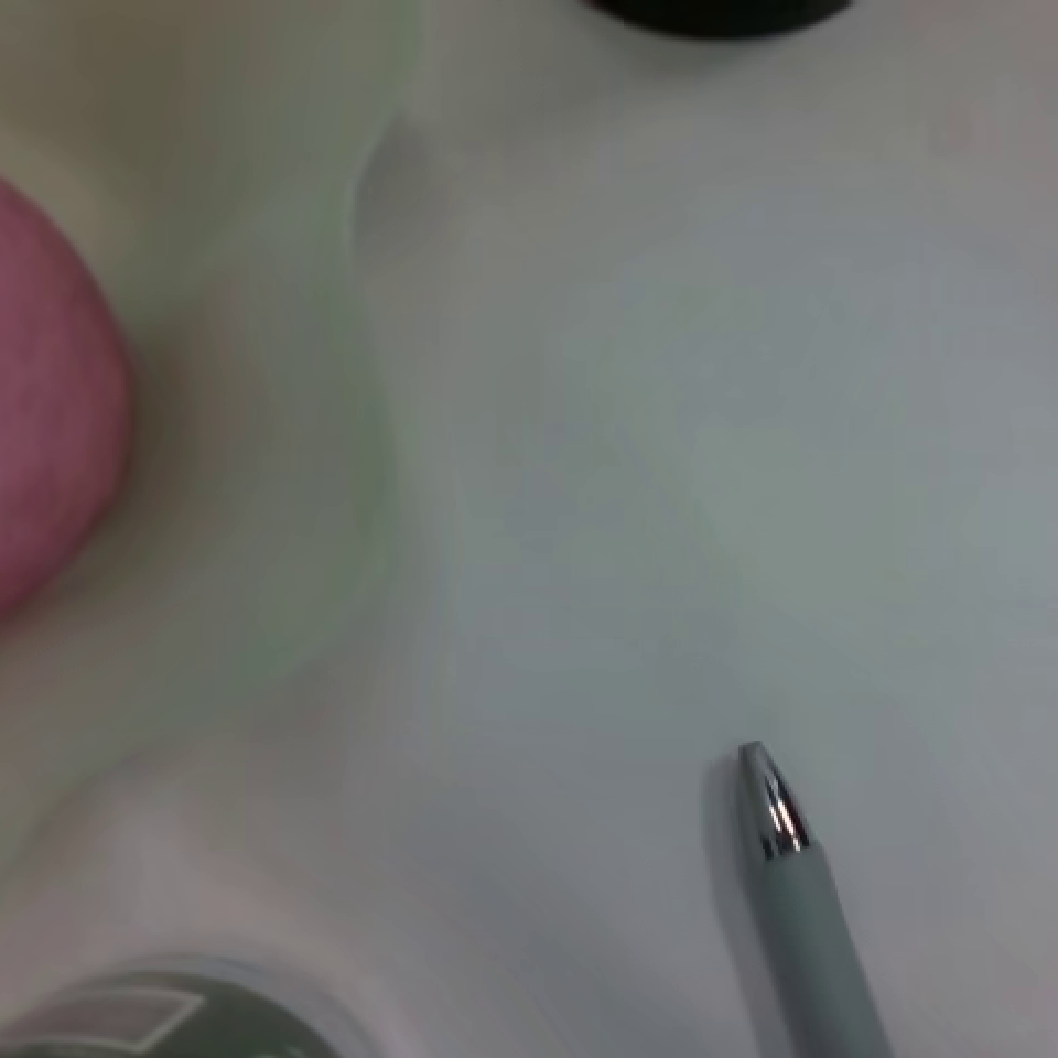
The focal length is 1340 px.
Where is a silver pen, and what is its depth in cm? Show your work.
Pixel: (823, 986)
Edge pixels: (759, 920), (836, 894)
Size in the image = √((836 − 759)² + (920 − 894)²) = 81 px
Physical size ≈ 1.1 cm
Distance from the camera = focal length × physical size / size in the image = 1340 × 1.1 / 81 = 18.2 cm
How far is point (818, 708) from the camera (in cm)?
20.2
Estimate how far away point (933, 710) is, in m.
0.203
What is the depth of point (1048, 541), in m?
0.210
